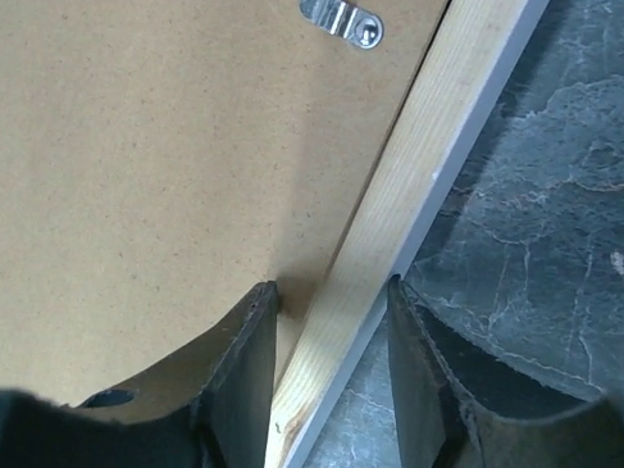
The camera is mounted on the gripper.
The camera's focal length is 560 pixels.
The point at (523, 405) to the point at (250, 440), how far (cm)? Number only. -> 5.1
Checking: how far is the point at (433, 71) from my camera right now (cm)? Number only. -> 12.9
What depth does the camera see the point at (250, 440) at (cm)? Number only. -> 9.9
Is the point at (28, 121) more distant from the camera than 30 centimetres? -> No
